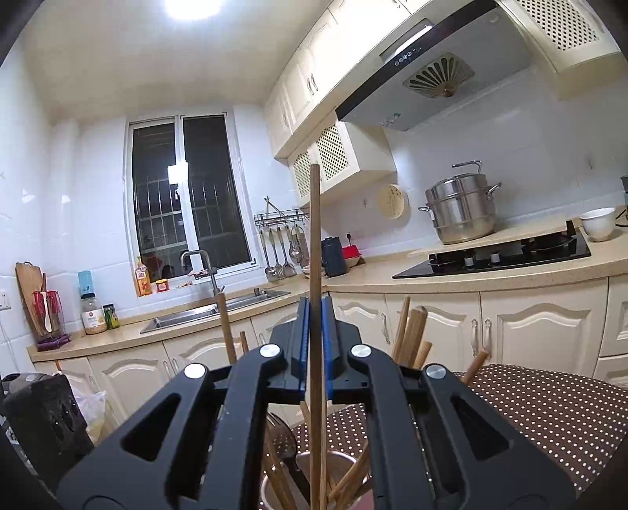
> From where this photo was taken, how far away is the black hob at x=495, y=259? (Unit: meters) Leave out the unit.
0.593
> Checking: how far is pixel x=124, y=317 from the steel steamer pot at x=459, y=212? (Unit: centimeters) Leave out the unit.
191.3
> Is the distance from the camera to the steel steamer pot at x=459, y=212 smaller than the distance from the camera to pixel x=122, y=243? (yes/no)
Yes
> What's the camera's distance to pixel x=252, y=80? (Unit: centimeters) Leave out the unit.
155.6
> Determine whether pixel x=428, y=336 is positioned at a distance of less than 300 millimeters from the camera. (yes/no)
No
